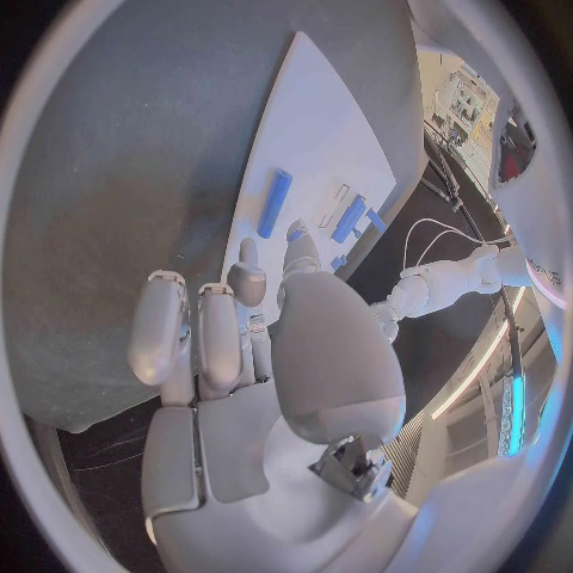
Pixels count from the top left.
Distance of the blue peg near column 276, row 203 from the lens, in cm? 12.3 centimeters
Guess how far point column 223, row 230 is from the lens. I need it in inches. 5.3 inches
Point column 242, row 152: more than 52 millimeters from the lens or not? yep
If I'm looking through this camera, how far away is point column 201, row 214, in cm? 10.8 centimeters
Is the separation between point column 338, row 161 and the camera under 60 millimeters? nope
